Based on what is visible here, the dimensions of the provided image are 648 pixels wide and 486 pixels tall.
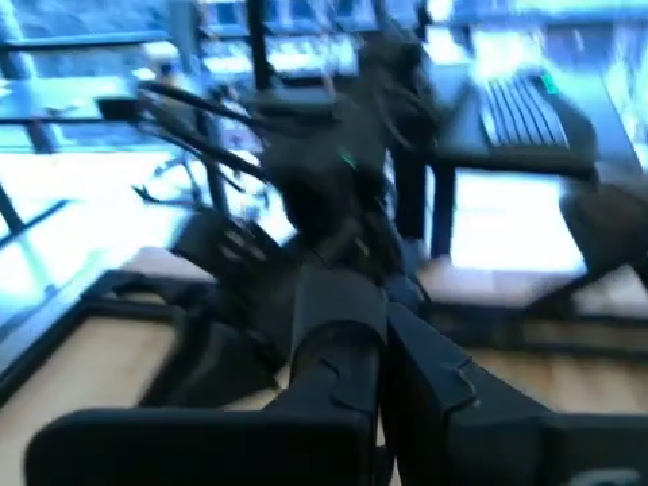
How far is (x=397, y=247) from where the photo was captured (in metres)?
0.42

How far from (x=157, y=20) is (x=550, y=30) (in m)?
2.42

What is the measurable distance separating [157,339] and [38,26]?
11.190 feet

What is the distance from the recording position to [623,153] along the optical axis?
0.74 m

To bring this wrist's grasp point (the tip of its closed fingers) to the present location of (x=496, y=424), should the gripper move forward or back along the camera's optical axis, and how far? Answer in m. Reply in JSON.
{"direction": "back", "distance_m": 0.064}

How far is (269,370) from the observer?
10.76 inches

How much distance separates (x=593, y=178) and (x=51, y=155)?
3949 mm

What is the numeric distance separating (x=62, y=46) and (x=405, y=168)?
3.21m

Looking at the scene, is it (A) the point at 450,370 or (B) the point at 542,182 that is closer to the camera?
(A) the point at 450,370

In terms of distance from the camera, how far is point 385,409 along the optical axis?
92 millimetres

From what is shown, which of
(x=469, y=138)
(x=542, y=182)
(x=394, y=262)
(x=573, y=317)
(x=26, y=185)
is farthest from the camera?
(x=26, y=185)

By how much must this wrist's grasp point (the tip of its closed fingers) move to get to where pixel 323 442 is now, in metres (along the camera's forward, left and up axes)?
(-0.074, 0.013, 0.004)

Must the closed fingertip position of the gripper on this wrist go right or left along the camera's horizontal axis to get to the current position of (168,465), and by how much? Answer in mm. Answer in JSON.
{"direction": "left", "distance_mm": 26}

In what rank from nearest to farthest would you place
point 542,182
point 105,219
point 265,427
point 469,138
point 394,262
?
point 265,427, point 394,262, point 542,182, point 469,138, point 105,219

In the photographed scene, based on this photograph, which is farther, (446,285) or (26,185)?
(26,185)

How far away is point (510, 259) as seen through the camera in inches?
23.29

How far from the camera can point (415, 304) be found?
500 millimetres

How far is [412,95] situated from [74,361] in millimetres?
504

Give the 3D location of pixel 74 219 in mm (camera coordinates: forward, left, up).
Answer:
(2701, 1522, 144)

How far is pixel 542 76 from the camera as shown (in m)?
1.14

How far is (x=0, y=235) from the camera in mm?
2551

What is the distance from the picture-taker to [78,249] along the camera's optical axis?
2379 mm

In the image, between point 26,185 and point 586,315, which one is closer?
point 586,315

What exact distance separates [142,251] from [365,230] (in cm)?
45.7

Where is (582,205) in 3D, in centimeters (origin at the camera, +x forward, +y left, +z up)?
(51.5, -31.1, 4.5)

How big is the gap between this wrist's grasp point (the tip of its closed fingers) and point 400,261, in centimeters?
32.8

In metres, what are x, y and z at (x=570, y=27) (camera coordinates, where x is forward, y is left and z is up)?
(2.123, -1.222, 1.067)
